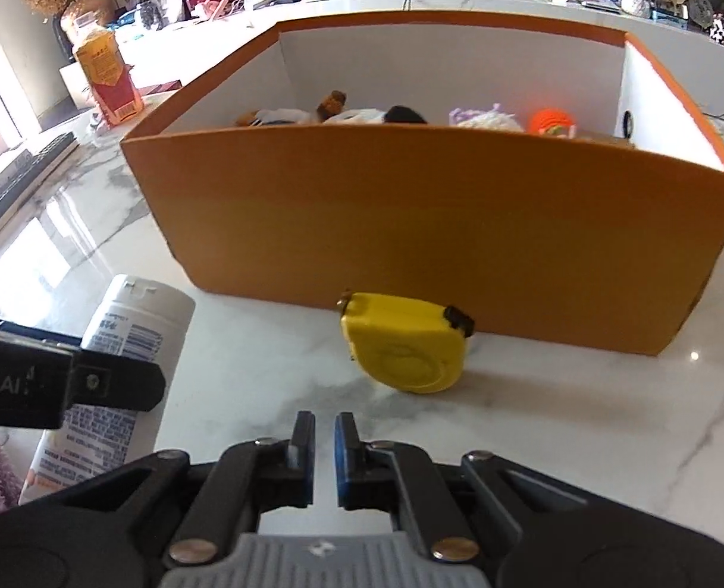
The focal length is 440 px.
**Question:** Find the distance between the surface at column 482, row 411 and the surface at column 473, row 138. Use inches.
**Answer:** about 5 inches

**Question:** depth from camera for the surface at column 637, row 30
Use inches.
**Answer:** about 45 inches

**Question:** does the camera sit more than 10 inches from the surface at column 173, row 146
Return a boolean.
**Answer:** false

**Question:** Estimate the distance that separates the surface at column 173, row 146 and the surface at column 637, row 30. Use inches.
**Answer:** about 66 inches

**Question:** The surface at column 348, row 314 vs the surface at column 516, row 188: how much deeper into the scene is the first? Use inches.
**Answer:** about 1 inch

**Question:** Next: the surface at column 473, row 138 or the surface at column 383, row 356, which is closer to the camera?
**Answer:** the surface at column 473, row 138

